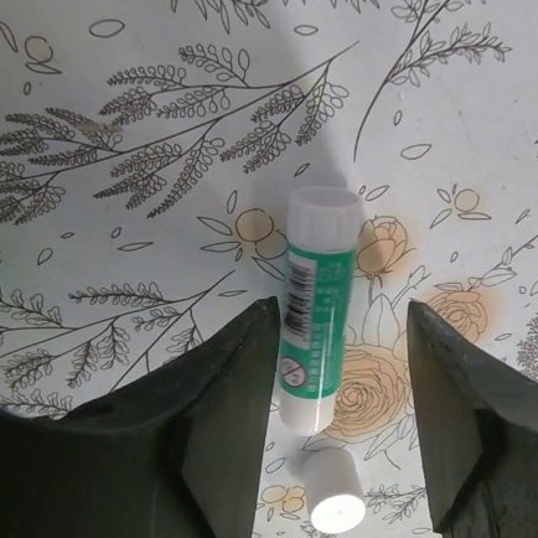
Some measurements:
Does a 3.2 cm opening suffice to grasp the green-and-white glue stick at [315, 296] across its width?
yes
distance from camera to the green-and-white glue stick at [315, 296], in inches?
approximately 5.6 in
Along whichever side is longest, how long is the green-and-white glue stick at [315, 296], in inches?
approximately 3.0 in
